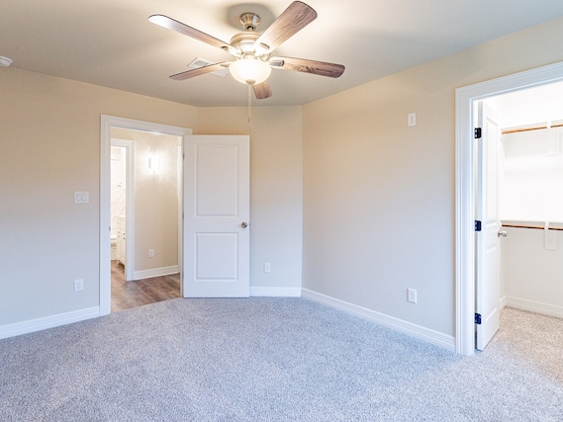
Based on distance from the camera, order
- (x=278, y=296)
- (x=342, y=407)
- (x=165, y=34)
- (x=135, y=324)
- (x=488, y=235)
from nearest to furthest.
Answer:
(x=342, y=407) → (x=165, y=34) → (x=488, y=235) → (x=135, y=324) → (x=278, y=296)

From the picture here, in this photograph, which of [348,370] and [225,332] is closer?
[348,370]

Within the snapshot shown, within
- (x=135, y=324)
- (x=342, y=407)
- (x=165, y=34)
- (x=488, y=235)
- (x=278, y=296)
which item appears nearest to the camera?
(x=342, y=407)

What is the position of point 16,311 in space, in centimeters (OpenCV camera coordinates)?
(-235, 90, 273)

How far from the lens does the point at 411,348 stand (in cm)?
248

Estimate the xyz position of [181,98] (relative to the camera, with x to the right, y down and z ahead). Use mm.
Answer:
(-1146, -1294, 3511)

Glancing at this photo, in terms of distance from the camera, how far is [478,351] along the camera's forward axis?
2.40m

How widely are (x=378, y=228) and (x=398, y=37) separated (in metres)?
1.63

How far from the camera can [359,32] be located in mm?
2076

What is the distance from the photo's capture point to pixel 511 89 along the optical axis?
2114mm

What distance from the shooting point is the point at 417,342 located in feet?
8.49

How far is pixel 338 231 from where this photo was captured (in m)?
3.36

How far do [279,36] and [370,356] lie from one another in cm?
228

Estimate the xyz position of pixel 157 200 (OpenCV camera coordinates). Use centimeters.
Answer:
(-195, -17, 484)

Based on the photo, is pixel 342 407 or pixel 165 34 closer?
pixel 342 407

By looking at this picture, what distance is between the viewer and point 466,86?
233 centimetres

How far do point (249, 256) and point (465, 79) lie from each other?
9.29 feet

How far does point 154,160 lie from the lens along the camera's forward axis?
4.79 m

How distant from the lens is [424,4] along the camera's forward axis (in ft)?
5.83

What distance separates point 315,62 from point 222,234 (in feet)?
7.97

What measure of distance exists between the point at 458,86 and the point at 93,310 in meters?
3.94

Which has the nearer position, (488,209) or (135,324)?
(488,209)

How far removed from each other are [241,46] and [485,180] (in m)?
2.08
